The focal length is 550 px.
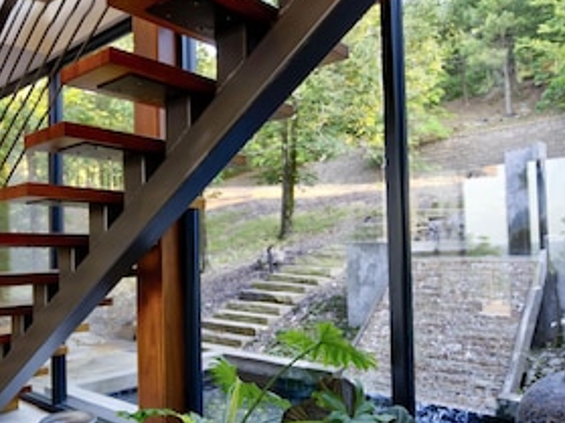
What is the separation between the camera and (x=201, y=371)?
104 inches

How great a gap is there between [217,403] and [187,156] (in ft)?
4.86

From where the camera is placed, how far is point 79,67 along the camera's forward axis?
1557 mm

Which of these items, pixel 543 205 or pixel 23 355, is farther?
pixel 23 355

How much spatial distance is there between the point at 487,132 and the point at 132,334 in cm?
205

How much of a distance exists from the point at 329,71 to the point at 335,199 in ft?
1.69

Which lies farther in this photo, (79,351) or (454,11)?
(79,351)

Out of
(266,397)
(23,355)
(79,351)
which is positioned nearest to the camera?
(266,397)

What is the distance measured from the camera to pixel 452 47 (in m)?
2.08

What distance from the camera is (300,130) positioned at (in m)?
2.42

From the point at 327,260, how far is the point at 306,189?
1.04 feet

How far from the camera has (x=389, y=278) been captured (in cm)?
202

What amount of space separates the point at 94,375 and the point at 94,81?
95.3 inches

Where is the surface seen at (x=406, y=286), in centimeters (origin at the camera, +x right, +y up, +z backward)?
(41, -27, -200)

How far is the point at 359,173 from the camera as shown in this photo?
2.21m

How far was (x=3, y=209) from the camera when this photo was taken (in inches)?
149

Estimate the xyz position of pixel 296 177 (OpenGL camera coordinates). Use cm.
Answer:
(4, 14, -244)

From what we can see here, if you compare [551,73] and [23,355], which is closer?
[551,73]

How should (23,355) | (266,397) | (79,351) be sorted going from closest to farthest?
(266,397)
(23,355)
(79,351)

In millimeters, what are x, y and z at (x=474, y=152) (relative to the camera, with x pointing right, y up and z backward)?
(629, 193, -2015)

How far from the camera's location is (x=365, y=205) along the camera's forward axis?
2180 millimetres

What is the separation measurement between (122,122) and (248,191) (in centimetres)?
104

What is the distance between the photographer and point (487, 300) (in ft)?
6.51
